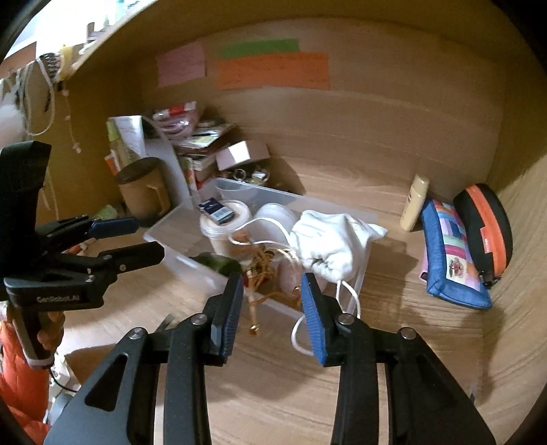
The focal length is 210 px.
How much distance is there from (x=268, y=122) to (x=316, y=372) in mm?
385

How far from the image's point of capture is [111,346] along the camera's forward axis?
0.185 meters

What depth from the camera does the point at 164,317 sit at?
0.228m

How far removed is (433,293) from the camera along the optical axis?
18.9 centimetres

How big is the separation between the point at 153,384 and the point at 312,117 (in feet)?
1.226

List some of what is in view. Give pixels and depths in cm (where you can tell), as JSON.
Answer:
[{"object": "cream bottle", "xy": [415, 202], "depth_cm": 27.8}, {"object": "dark green cylinder", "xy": [219, 264], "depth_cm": 22.7}, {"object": "clear plastic bin", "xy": [171, 236]}, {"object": "black-orange case", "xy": [485, 229]}, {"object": "white cloth bag", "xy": [328, 243], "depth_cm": 17.7}, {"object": "blue pouch", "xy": [451, 253]}]

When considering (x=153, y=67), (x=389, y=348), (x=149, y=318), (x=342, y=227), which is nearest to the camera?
(x=389, y=348)

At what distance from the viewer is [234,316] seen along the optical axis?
8.4 centimetres

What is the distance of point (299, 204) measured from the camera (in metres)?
0.282

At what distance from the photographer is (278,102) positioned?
0.319 metres

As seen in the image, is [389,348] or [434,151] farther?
[434,151]

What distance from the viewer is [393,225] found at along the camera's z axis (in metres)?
0.332

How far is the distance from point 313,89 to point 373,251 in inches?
10.74

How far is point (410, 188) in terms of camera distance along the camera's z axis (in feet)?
0.952

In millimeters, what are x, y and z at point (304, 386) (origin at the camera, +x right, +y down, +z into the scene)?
(34, 158, 164)

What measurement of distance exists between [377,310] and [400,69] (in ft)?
1.115

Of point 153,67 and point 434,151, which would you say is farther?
point 153,67

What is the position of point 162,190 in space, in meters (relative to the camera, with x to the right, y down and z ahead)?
(-0.180, -0.063, 0.316)
